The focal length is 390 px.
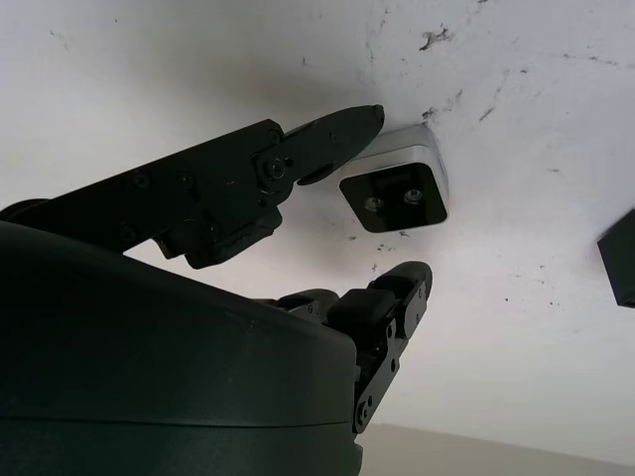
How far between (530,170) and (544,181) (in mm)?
11

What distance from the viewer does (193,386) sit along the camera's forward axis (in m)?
0.06

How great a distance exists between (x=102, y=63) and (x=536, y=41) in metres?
0.17

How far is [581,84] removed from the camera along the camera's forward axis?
5.42 inches

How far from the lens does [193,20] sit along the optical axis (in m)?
0.14

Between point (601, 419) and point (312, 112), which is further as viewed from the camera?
point (601, 419)

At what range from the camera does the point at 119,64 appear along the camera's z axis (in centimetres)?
15.9

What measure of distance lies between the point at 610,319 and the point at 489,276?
0.323 ft

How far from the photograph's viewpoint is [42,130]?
0.20 meters

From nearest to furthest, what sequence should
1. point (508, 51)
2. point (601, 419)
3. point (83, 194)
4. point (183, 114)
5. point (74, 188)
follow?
point (83, 194)
point (508, 51)
point (183, 114)
point (74, 188)
point (601, 419)

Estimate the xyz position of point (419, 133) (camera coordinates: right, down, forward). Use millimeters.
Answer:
(38, -43, 160)

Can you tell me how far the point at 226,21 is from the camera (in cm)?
13.9

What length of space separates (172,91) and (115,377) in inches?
5.71

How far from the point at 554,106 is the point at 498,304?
16.1cm

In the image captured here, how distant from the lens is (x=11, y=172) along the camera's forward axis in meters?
0.23

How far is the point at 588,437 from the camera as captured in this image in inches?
19.21

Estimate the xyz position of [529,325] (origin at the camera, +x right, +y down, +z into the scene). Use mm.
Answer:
(151, 64, 287)

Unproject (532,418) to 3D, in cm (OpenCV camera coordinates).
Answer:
(24.4, 21.2, 45.6)

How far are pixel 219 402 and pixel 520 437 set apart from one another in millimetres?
608

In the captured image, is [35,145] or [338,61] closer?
[338,61]

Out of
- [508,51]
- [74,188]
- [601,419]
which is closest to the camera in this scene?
[508,51]

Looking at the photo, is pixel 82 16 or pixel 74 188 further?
pixel 74 188

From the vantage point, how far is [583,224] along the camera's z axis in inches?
7.63
